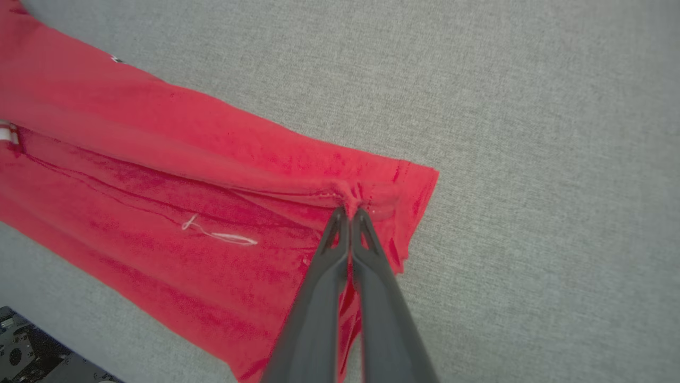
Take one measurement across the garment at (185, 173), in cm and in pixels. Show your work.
Real span ≈ 13.7 cm
Edge pixels: (134, 302), (216, 99)
Span in the image = √((216 − 134)² + (302 − 99)²) = 219 px
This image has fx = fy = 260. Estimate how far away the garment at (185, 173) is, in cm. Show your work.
Depth = focal length × real span / span in the image = 260 × 13.7 / 219 = 16.3 cm
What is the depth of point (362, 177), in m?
0.15
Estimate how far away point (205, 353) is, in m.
0.15
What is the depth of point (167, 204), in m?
0.16
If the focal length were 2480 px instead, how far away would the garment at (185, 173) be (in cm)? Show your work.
Depth = focal length × real span / span in the image = 2480 × 13.7 / 219 = 155.1 cm
